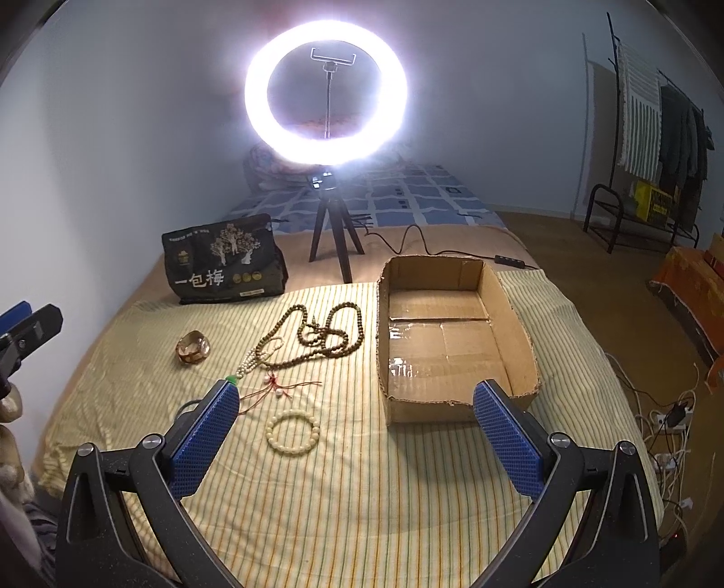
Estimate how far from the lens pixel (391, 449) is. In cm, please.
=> 25.4 centimetres
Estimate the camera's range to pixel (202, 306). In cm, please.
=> 46.5 centimetres
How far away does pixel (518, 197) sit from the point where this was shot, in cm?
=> 159.4 centimetres
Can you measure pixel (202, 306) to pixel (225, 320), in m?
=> 0.074 metres
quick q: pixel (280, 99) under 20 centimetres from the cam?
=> no
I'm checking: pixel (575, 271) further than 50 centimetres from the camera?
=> yes
